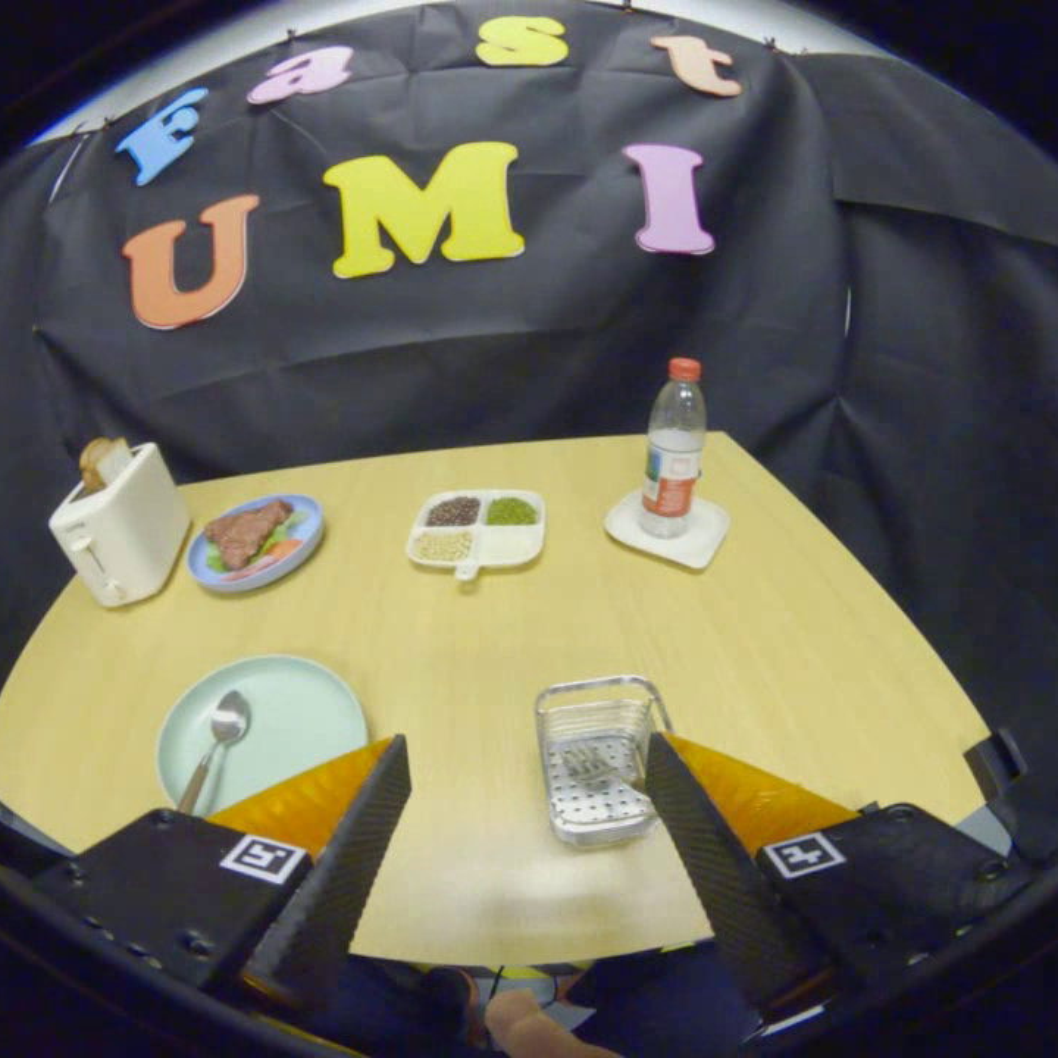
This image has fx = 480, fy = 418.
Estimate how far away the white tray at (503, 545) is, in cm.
58.3
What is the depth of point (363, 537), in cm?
59.2
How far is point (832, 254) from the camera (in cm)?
63.0
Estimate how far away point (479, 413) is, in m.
0.908
